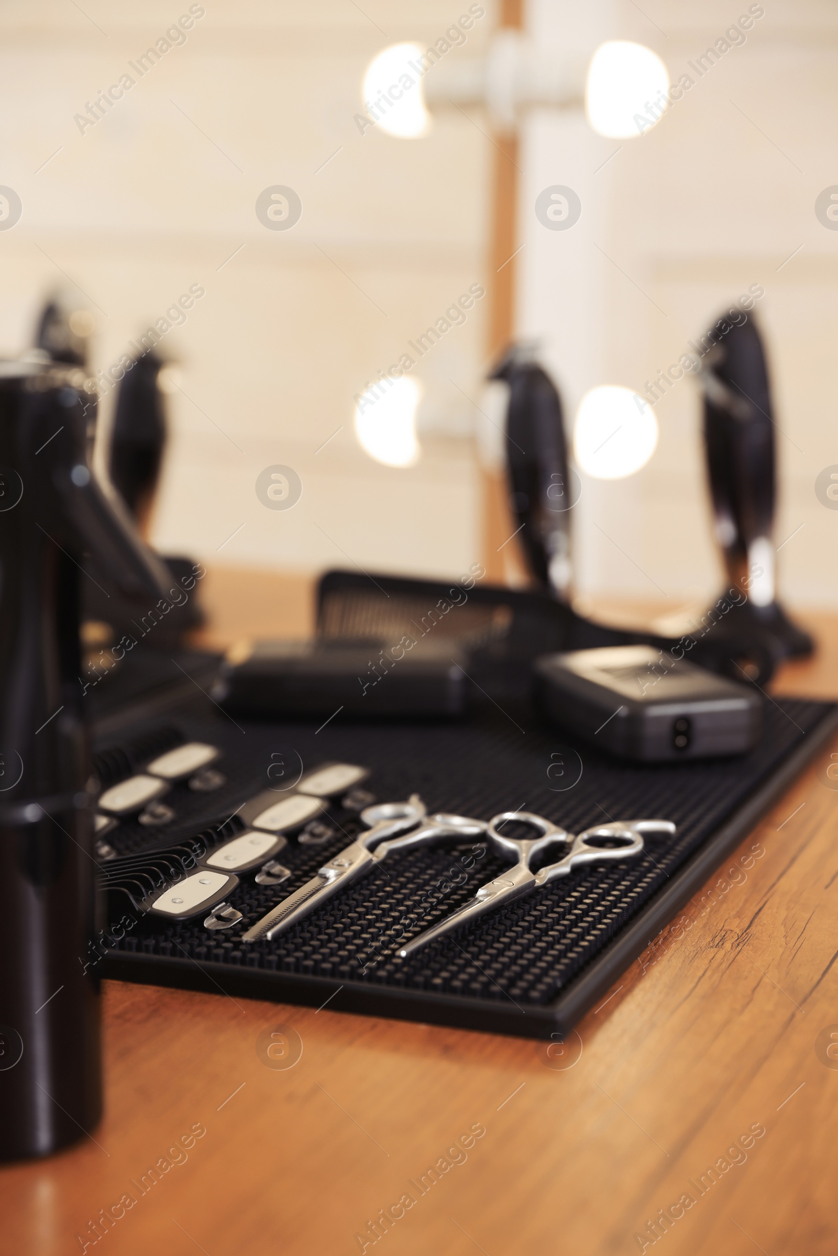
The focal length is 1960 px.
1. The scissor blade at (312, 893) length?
6.2 cm
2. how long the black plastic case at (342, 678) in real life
12.9 cm
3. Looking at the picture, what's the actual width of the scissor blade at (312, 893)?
1.1 cm
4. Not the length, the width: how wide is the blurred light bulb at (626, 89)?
6.5 cm
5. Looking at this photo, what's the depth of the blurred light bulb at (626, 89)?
131.2 cm
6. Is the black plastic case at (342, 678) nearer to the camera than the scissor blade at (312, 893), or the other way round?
the scissor blade
